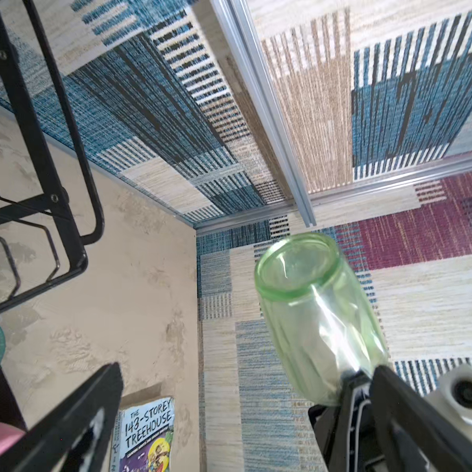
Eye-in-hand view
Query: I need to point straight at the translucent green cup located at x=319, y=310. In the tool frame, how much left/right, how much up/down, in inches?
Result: 1.8 inches to the right, then 1.3 inches down.
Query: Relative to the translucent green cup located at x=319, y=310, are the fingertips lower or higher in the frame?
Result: Lower.
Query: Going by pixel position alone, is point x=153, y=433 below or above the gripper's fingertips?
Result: Below.
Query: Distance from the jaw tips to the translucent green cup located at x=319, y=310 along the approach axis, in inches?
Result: Roughly 2.6 inches.
